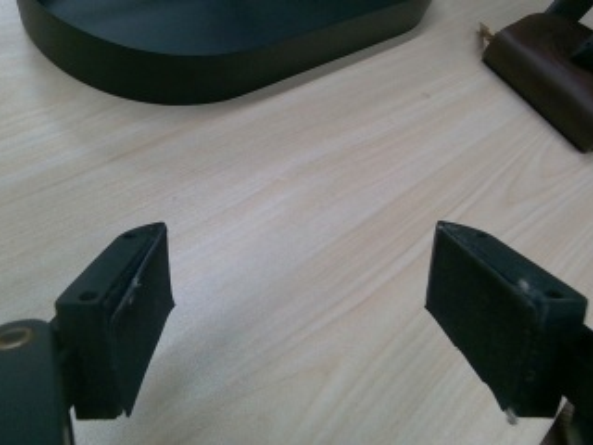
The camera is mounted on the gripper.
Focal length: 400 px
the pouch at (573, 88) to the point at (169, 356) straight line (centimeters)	28.6
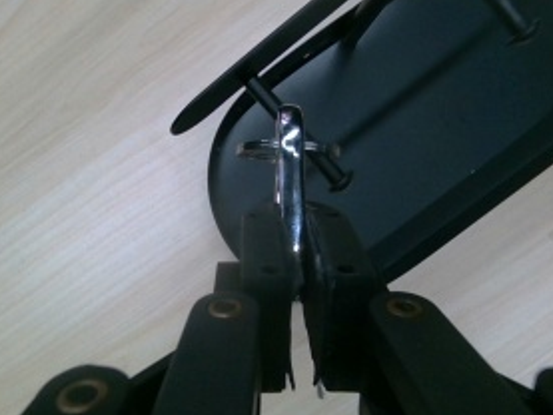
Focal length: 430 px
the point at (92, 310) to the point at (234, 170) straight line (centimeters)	14.0
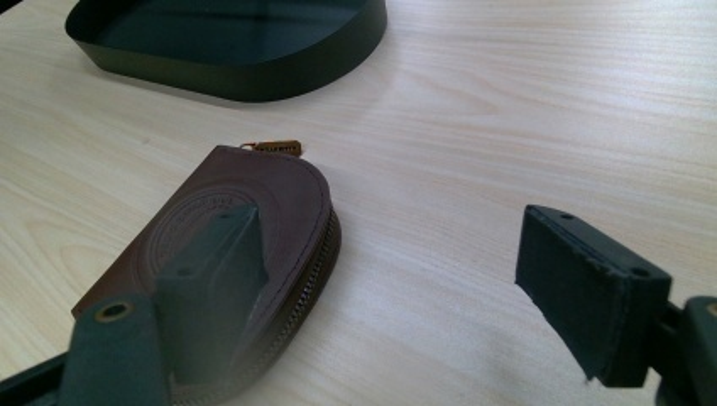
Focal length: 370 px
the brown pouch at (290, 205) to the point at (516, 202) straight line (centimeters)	10.0
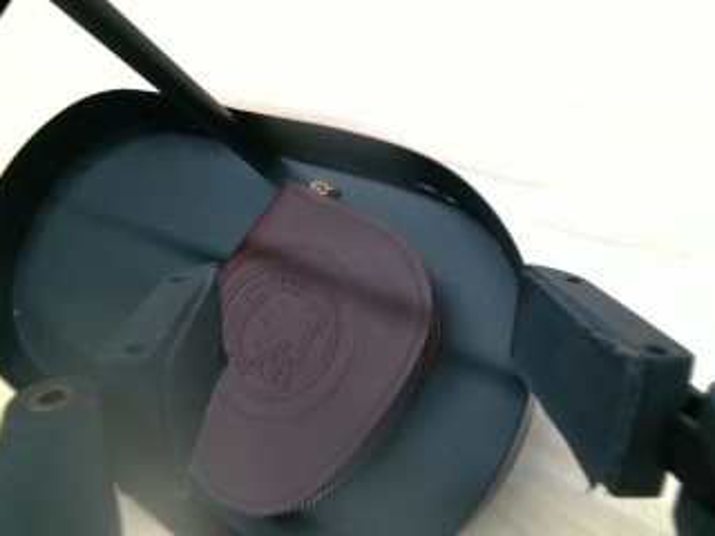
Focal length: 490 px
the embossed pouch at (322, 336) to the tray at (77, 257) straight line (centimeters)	17.7
